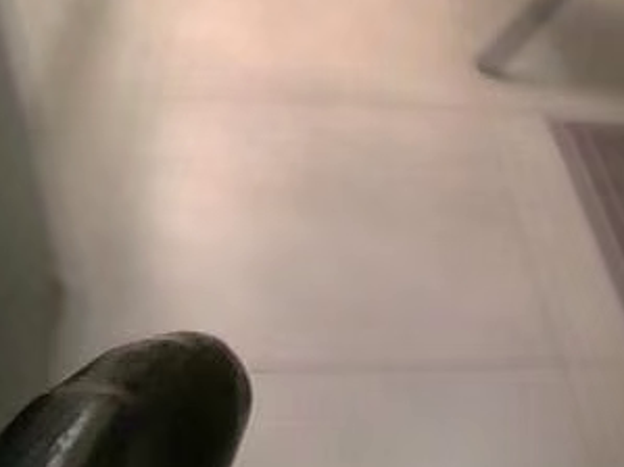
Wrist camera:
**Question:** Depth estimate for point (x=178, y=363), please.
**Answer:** Roughly 0.093 m.

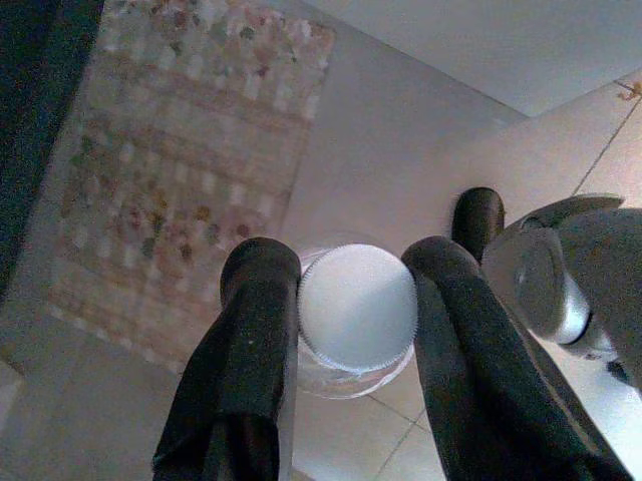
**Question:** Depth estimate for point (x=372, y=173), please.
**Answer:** Roughly 0.633 m.

